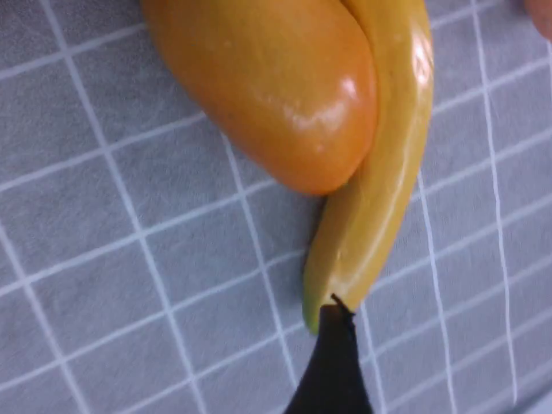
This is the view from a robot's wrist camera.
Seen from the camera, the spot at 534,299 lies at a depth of 0.340 m.
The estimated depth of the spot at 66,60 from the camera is 0.211 m.
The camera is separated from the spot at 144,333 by 0.248 m.
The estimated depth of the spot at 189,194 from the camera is 0.243 m.
